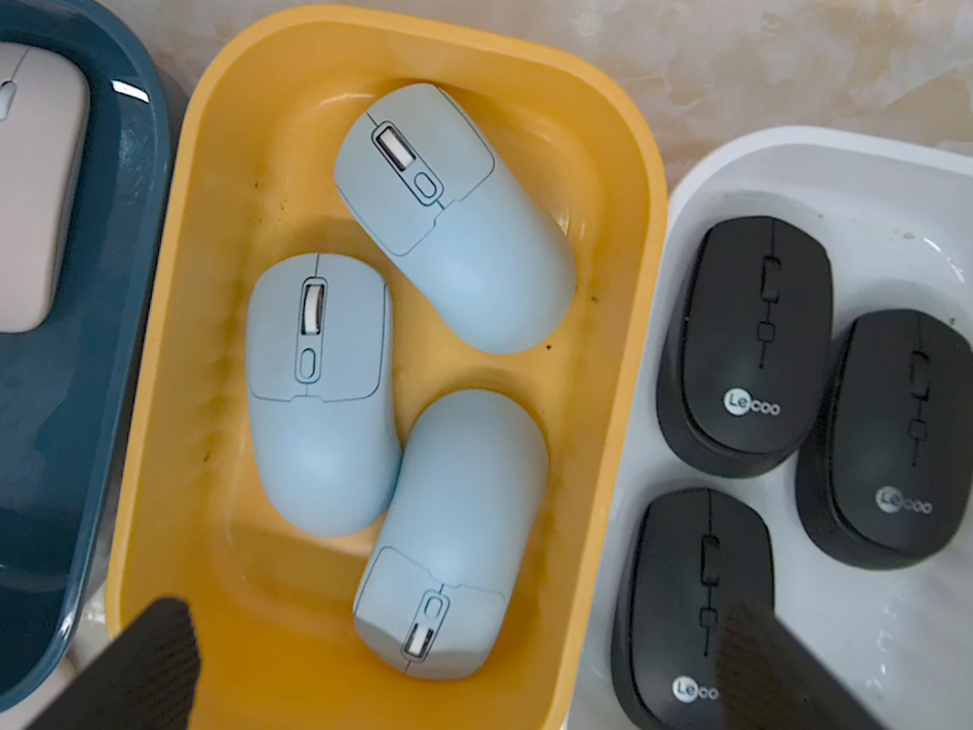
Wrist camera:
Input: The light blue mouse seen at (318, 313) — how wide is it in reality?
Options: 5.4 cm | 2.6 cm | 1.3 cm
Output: 5.4 cm
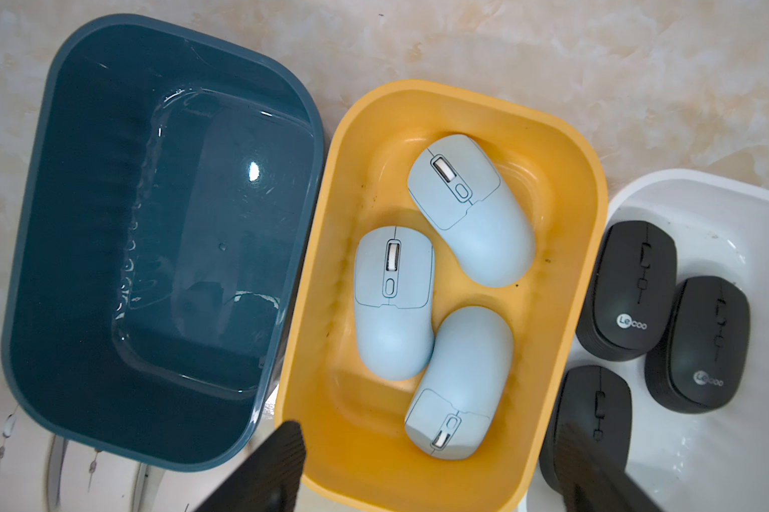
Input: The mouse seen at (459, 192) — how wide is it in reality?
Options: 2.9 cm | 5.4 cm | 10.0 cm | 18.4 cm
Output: 5.4 cm
